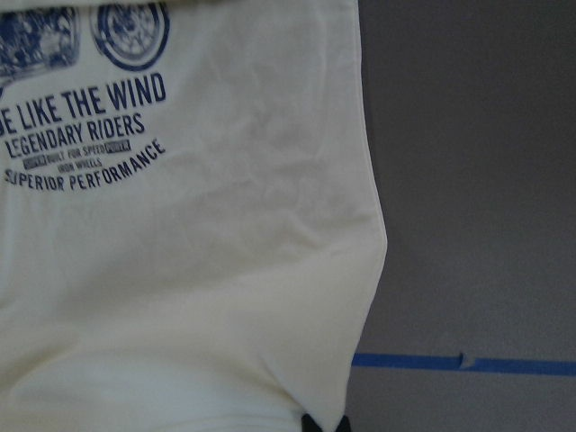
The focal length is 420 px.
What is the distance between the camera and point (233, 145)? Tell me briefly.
Point (233, 145) lies at roughly 25.6 cm from the camera.
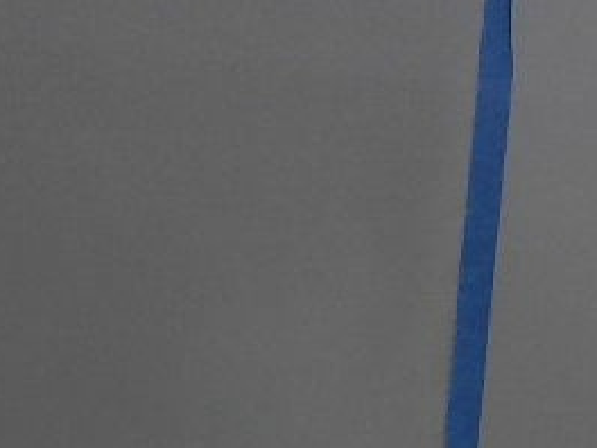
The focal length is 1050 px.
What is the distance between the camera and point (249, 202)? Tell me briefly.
Point (249, 202) lies at roughly 27.9 cm from the camera.
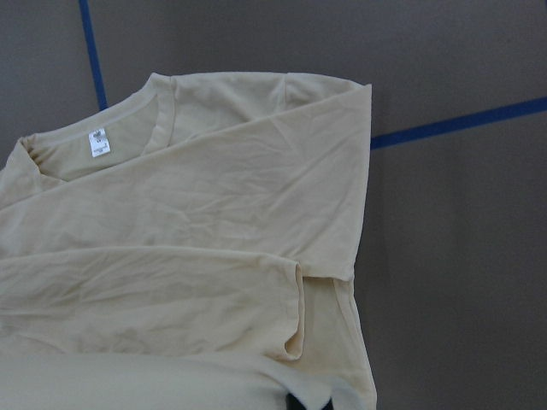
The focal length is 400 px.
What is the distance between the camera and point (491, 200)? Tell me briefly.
Point (491, 200) lies at roughly 30.3 cm from the camera.
